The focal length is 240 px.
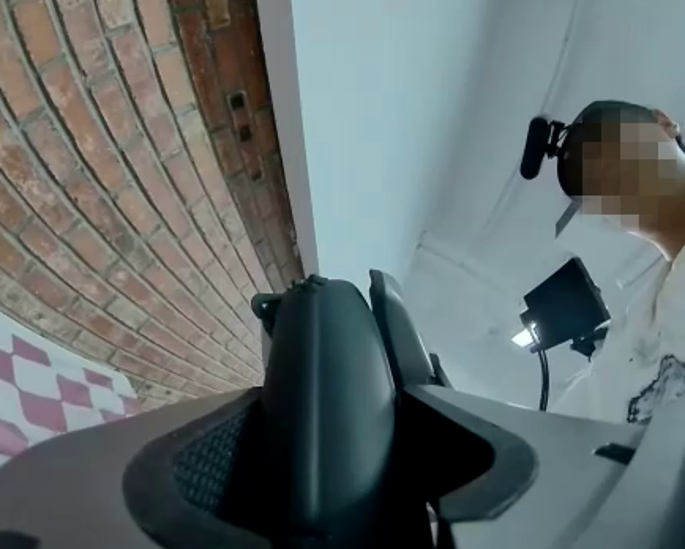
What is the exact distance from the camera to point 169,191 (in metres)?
0.410

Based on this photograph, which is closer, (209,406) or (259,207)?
(209,406)

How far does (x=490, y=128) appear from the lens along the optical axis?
142.9 centimetres

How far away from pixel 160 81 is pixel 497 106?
193.0 centimetres

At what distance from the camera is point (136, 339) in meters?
0.497

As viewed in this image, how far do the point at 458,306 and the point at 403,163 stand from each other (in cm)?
215.1

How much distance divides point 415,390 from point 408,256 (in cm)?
209.7

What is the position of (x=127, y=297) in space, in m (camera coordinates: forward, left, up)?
(0.430, 0.492, -0.054)

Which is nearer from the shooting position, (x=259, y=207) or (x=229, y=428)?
(x=229, y=428)

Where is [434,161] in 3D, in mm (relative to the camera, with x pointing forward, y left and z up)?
(1264, -537, 649)

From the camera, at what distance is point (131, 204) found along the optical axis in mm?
354

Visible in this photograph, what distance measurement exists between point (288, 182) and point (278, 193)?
0.244ft

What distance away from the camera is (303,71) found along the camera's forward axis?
14.17 inches

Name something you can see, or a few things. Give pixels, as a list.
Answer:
- dark glasses case (318, 371)

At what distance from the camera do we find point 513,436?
0.192 feet

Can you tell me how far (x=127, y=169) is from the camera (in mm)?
315

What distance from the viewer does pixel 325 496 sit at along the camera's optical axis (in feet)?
0.202

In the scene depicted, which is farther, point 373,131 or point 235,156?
point 373,131
